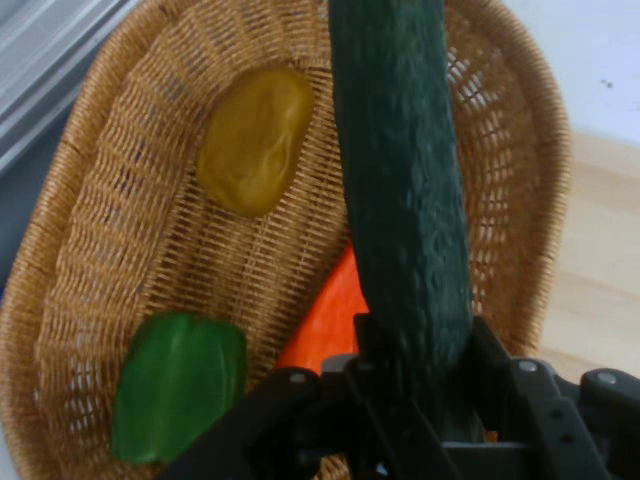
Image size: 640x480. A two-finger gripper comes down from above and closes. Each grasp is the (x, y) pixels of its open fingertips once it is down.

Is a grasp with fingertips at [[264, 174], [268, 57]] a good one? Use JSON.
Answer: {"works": false, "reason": "finger_hits_object"}

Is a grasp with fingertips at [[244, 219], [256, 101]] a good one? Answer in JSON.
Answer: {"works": false, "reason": "finger_hits_object"}

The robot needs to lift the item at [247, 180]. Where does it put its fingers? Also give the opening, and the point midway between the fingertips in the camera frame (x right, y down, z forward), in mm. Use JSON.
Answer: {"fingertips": [[195, 128], [318, 162]], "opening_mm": 78, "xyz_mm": [-39, -57, 370]}

